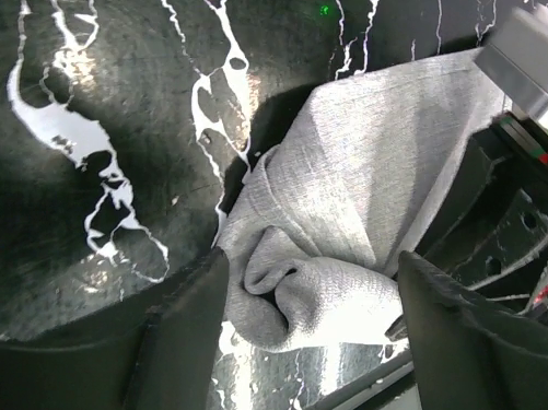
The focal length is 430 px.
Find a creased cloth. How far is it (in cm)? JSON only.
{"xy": [347, 195], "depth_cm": 21.4}
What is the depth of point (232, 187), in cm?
17.8
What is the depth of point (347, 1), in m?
0.19
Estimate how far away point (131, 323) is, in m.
0.08
